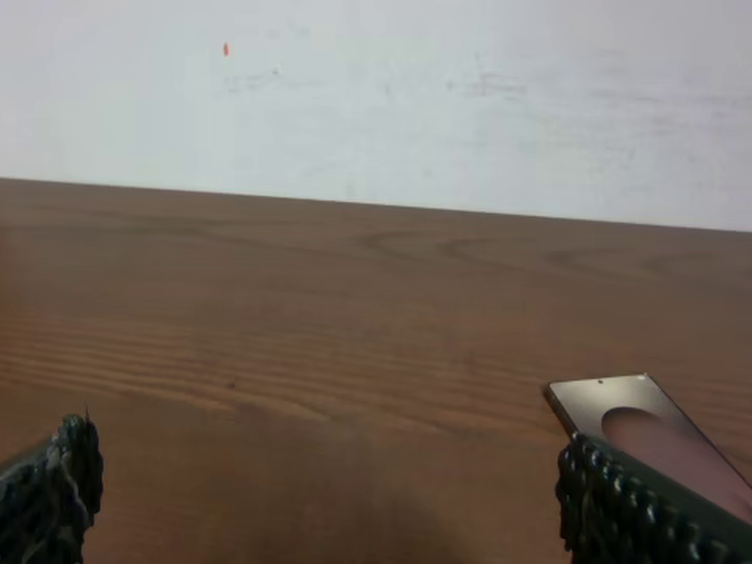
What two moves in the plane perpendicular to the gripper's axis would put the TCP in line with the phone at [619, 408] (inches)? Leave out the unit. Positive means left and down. [-7.2, 5.7]
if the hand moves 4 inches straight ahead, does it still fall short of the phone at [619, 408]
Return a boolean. True
